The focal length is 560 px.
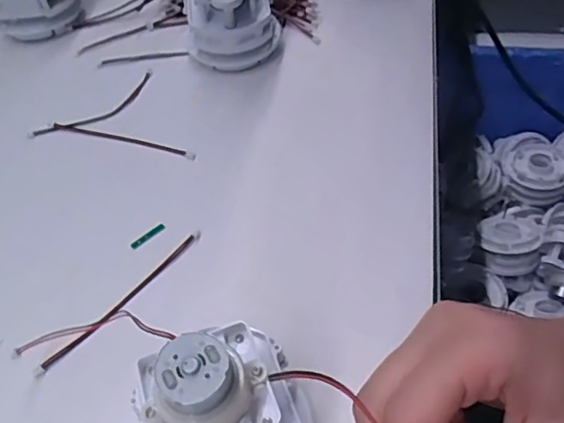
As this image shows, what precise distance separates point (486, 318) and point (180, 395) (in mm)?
98

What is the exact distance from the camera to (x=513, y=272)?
1.923 feet

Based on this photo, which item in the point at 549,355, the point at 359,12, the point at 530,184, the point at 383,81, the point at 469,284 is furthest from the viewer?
the point at 530,184

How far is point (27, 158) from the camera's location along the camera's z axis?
370mm

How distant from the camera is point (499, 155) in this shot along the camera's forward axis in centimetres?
72.1

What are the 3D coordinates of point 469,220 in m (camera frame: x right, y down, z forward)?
(0.230, 0.011, 0.689)

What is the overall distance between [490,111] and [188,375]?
2.142ft

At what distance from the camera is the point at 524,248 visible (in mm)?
576

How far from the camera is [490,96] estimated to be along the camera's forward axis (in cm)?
71.5

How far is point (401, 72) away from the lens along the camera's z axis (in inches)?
15.82

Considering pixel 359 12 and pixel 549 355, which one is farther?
pixel 359 12

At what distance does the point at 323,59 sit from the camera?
1.359 feet

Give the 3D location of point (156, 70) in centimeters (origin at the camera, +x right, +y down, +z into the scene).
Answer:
(-9.3, -10.4, 41.4)

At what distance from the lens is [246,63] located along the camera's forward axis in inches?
15.81

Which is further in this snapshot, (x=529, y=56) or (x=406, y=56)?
(x=529, y=56)

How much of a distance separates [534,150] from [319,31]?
0.374 metres

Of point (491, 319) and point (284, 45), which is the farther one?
point (284, 45)

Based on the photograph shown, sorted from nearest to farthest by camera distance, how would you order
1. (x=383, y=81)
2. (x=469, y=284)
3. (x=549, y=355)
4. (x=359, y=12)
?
1. (x=549, y=355)
2. (x=383, y=81)
3. (x=359, y=12)
4. (x=469, y=284)

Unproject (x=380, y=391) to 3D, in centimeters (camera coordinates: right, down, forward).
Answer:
(3.3, 6.0, 18.9)

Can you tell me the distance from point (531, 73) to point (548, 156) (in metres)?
0.107

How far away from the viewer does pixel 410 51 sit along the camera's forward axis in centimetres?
41.0

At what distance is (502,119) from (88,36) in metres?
0.524

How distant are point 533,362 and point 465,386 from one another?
0.022m
